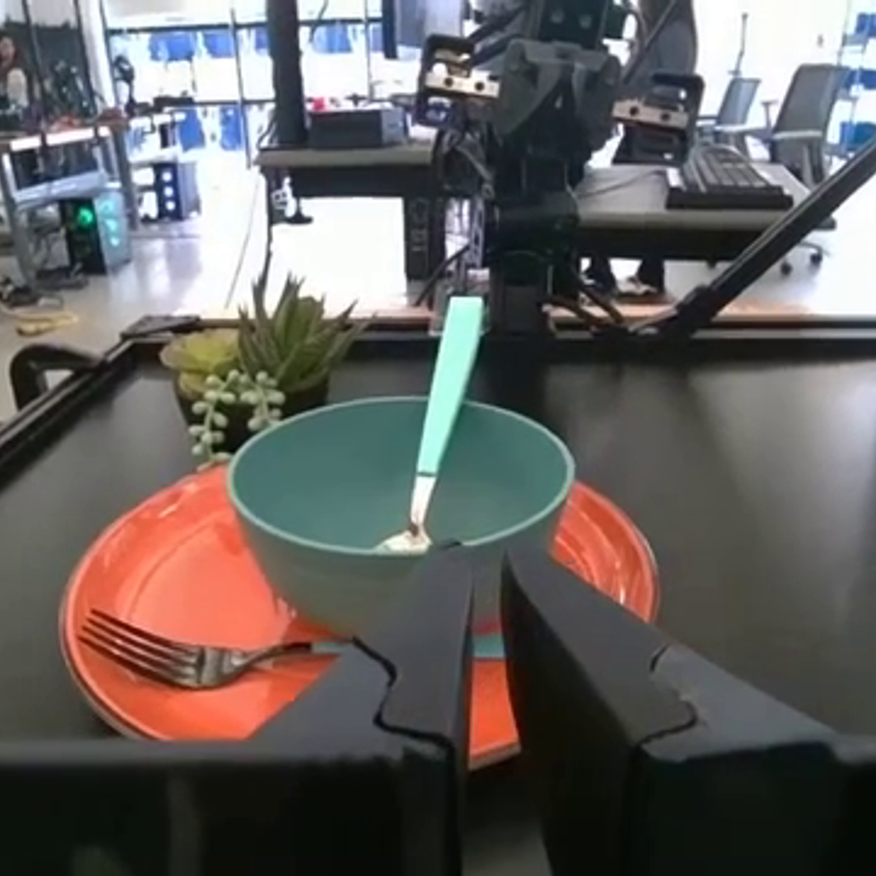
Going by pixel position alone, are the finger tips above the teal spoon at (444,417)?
Nope.
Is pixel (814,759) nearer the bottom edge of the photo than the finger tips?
Yep.
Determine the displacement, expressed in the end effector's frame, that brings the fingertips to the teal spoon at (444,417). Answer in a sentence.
The fingertips will meet the teal spoon at (444,417) after a gripper-frame move of 2 mm to the right, 67 mm down and 280 mm forward.
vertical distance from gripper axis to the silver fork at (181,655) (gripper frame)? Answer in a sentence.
In end-effector coordinates, the vertical delta from the gripper's pointing axis to the silver fork at (181,655) is 138 mm down.
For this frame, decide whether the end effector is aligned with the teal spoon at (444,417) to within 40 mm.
Nope.
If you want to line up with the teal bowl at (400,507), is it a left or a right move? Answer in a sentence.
Relative to the gripper, the teal bowl at (400,507) is on the left.
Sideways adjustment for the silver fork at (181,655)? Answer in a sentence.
Compared with the fingertips, the silver fork at (181,655) sits off to the side by 109 mm to the left.
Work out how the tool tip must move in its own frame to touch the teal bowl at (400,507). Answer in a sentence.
The hand-frame displacement from the fingertips to the teal bowl at (400,507) is 20 mm to the left, 117 mm down and 282 mm forward.
